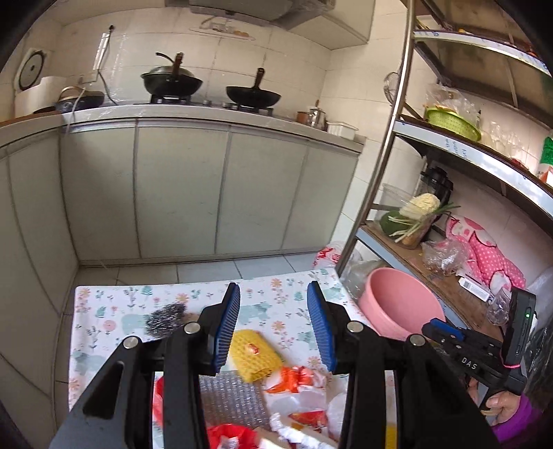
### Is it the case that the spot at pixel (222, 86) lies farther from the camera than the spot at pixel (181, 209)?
yes

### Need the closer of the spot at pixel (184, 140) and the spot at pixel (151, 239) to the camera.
the spot at pixel (184, 140)

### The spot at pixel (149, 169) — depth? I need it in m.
about 0.734 metres

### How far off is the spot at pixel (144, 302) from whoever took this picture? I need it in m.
about 0.282 metres

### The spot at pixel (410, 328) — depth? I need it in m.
about 0.445 metres

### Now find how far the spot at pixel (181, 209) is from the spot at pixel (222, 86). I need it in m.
about 0.878 metres

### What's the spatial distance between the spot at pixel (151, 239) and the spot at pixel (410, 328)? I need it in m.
about 1.079 metres

